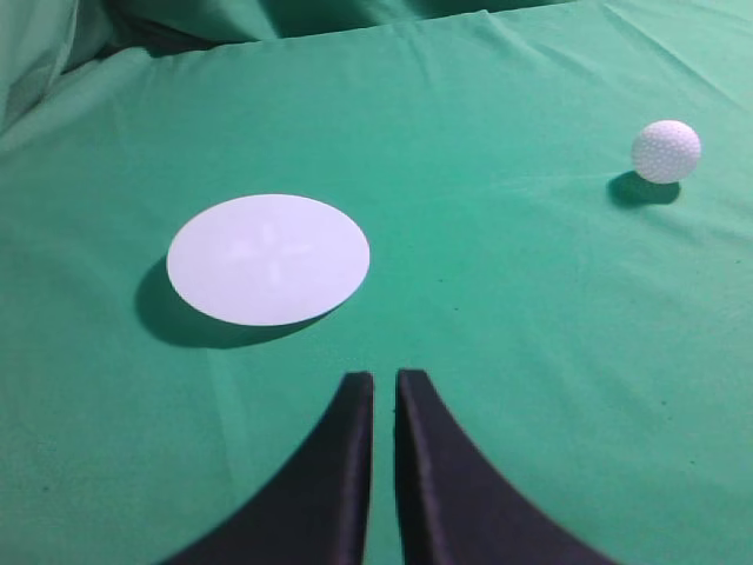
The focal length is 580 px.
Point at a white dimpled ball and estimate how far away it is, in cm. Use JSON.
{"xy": [667, 146], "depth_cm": 35.1}
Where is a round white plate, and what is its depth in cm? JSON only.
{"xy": [267, 259], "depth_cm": 34.4}
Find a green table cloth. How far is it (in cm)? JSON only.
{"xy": [573, 311], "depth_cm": 30.1}
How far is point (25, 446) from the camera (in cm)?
26.5
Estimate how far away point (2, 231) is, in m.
0.401
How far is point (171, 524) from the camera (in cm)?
23.1
